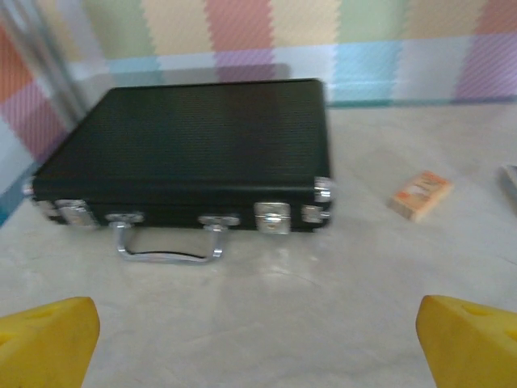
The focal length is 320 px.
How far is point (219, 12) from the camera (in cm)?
42.8
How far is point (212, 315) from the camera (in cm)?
25.8
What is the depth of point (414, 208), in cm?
29.8
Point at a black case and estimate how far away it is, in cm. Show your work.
Pixel: (173, 155)
Endpoints: (41, 167), (328, 154)
Size in pixels = √((328 - 41)² + (167 - 154)²) = 287 px
Actual size ≈ 28.4 cm
Distance from the camera = focal length · actual size / size in pixels = 320 · 28.4 / 287 = 31.7 cm
